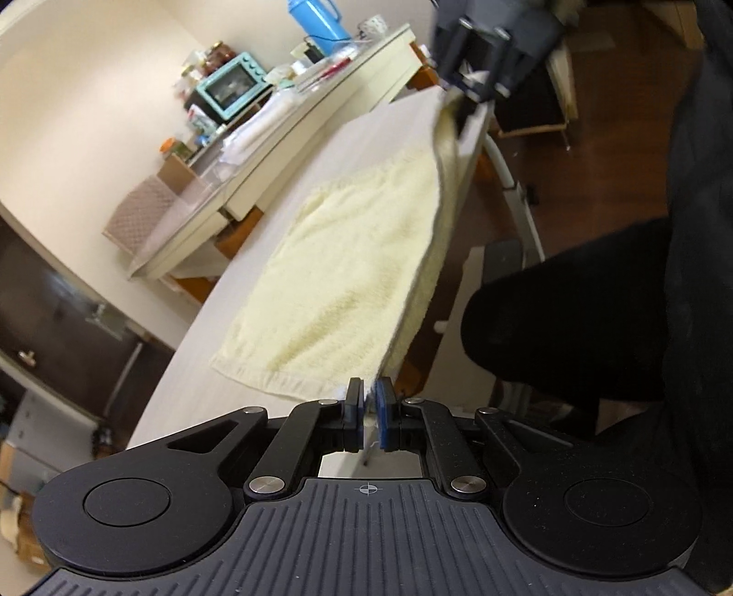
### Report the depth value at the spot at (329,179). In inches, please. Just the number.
18.8

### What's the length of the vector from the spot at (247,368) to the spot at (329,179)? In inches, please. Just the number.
11.8

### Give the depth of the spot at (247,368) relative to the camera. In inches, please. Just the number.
12.2

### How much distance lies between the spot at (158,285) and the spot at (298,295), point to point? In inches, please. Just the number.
69.4

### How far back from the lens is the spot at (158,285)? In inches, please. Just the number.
66.6

